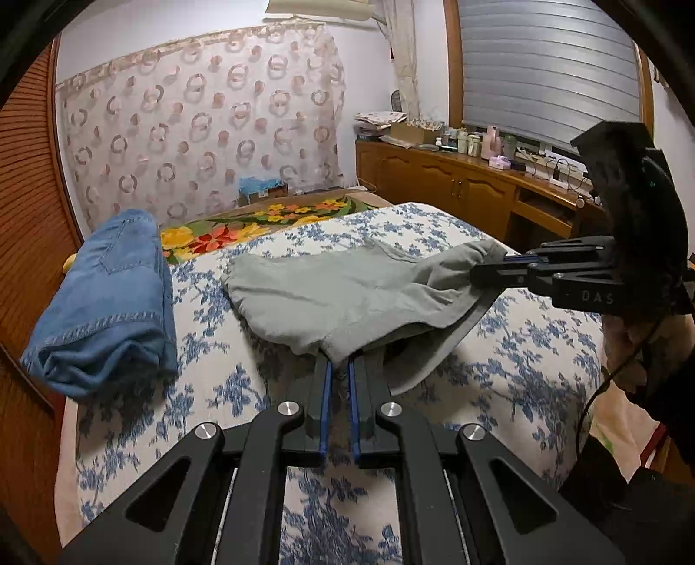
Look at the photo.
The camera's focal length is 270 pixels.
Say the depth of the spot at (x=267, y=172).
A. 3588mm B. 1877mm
B
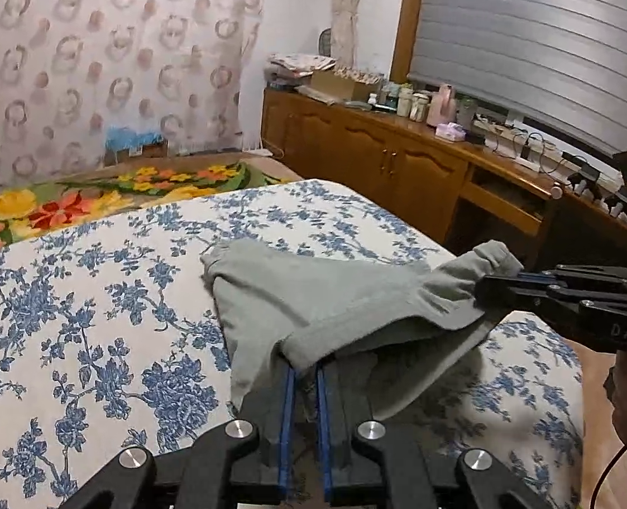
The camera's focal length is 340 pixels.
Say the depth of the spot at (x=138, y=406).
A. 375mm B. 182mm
B
